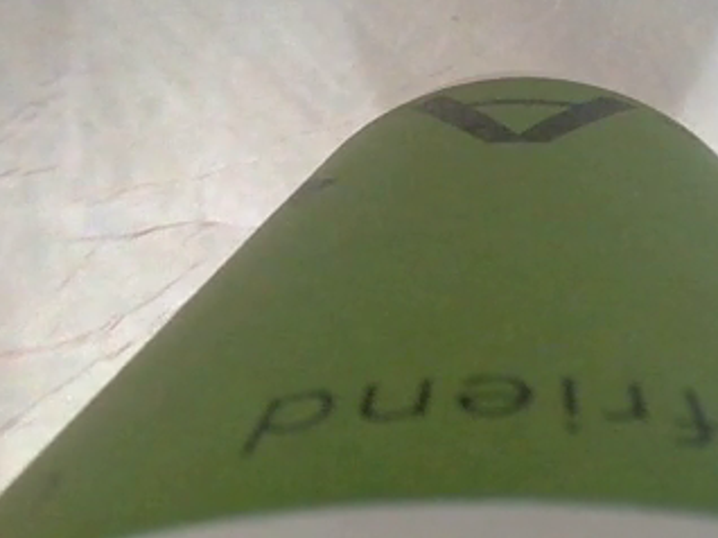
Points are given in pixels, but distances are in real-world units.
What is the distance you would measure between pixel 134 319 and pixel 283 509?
0.144m

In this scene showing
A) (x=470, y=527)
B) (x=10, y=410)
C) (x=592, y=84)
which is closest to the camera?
(x=470, y=527)

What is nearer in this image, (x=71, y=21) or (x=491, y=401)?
(x=491, y=401)

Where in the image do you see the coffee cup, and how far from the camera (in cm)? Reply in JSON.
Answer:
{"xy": [520, 344], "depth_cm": 6.3}

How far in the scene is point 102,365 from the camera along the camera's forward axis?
0.641ft

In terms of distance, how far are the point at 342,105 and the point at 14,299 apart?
0.081m

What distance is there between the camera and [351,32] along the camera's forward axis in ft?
0.528

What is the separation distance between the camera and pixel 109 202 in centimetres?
18.1

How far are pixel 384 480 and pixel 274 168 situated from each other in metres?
0.126

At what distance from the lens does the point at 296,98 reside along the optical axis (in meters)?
0.167

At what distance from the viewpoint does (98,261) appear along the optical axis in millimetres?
186

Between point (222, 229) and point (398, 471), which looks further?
point (222, 229)

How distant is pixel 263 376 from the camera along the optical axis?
0.217ft

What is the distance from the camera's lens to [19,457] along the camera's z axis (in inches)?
8.17

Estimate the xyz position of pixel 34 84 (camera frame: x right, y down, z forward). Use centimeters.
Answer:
(-5.9, -3.4, 17.5)

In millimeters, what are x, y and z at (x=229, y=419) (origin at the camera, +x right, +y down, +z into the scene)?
(-9, 10, 62)

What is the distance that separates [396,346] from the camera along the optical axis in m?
0.065

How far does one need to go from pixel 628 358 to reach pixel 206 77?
0.124 metres
